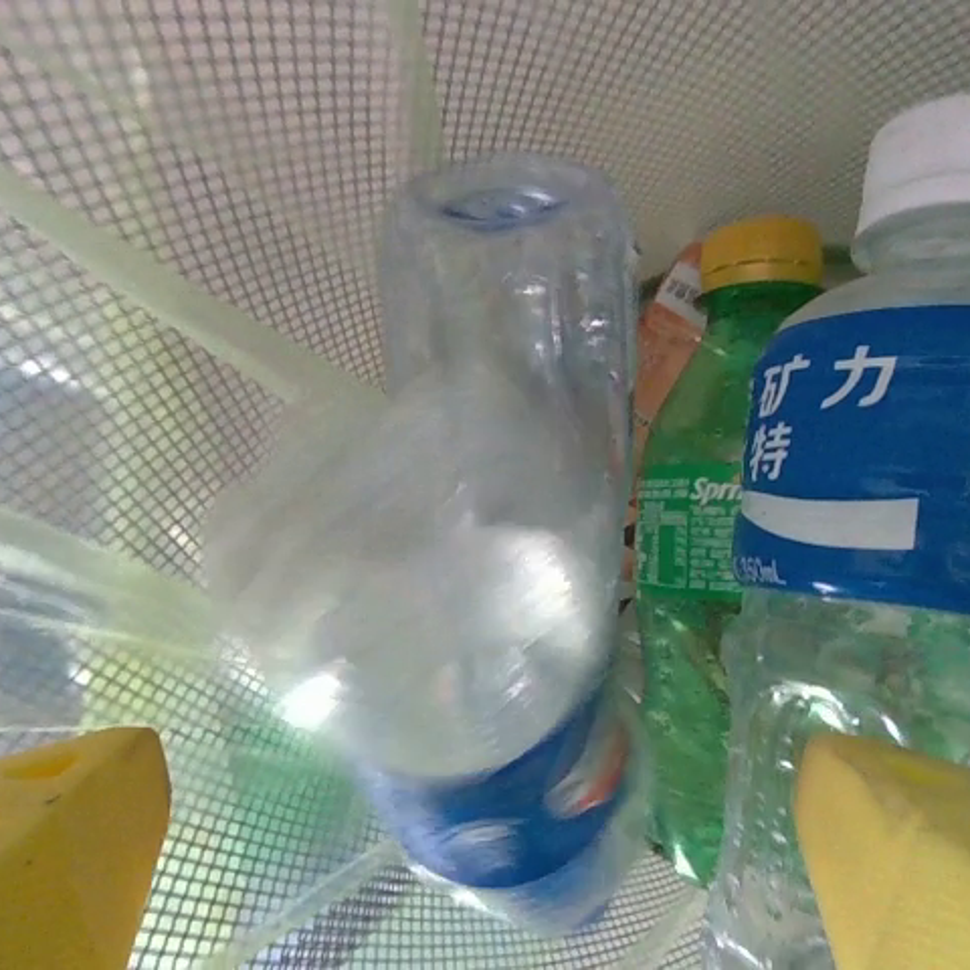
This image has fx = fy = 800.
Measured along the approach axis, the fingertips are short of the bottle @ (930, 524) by 3.1 centimetres.
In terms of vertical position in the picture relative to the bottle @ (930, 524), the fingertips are further down.
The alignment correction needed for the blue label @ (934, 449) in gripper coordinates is 6.6 centimetres to the right and 2.5 centimetres up.
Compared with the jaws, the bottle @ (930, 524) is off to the right.
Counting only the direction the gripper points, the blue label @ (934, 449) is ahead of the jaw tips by 3.7 centimetres.
